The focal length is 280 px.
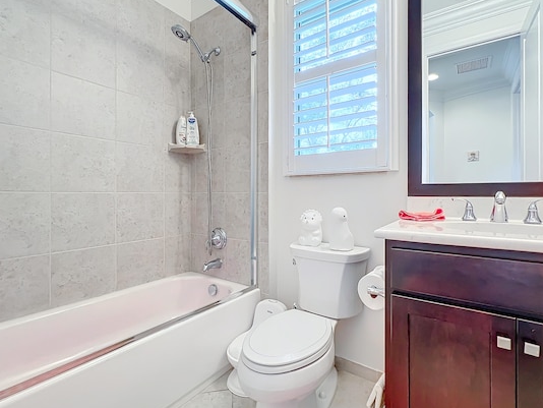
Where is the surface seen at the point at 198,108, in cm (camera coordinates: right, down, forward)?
(-53, -72, 210)

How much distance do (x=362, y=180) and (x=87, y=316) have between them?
165cm

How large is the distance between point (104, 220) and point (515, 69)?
2181 millimetres

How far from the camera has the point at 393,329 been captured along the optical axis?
946 millimetres

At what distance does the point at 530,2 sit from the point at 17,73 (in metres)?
2.27

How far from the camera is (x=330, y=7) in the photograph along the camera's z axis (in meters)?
1.49

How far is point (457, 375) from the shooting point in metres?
0.84

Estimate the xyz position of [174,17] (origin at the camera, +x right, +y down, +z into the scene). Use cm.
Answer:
(-69, -134, 202)

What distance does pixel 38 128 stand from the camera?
145 cm

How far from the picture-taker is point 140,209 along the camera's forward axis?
1896mm

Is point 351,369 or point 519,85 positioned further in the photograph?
point 351,369

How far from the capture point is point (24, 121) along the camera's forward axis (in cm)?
141

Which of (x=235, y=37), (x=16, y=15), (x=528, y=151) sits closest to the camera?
(x=528, y=151)

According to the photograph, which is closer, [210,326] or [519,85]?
[519,85]

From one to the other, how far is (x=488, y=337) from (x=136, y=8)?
7.94 ft

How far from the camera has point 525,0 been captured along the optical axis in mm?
1064

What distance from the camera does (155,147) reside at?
6.41 ft

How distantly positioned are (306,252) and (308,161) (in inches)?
20.6

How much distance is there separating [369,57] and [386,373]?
138 cm

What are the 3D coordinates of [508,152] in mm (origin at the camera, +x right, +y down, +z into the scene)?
(978, -215, 1109)

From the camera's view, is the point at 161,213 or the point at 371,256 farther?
the point at 161,213

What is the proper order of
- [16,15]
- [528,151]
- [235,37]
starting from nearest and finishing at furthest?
1. [528,151]
2. [16,15]
3. [235,37]

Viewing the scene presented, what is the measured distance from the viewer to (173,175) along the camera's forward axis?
2.08 metres
